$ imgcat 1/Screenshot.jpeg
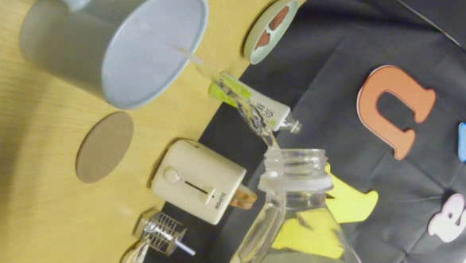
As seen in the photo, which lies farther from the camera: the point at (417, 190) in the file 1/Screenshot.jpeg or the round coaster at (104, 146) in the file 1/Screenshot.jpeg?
The point at (417, 190) in the file 1/Screenshot.jpeg
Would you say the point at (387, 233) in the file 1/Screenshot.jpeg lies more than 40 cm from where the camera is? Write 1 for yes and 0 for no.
1
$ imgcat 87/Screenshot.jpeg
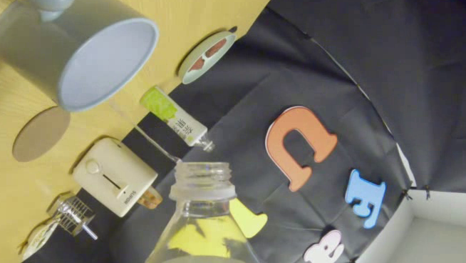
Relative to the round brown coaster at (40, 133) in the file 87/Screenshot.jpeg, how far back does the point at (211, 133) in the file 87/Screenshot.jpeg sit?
52.0 cm
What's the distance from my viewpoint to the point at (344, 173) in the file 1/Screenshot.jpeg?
76.0 cm
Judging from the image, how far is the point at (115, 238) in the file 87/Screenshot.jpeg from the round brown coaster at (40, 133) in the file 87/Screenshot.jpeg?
61.5 cm
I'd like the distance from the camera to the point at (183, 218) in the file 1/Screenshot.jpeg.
76.3 cm
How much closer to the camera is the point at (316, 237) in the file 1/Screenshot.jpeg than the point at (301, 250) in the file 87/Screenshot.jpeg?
83.2 cm
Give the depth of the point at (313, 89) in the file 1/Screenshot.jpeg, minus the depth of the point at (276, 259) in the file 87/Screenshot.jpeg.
-13.3 cm
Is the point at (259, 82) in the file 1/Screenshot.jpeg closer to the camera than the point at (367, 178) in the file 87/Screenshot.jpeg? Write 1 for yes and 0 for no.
1
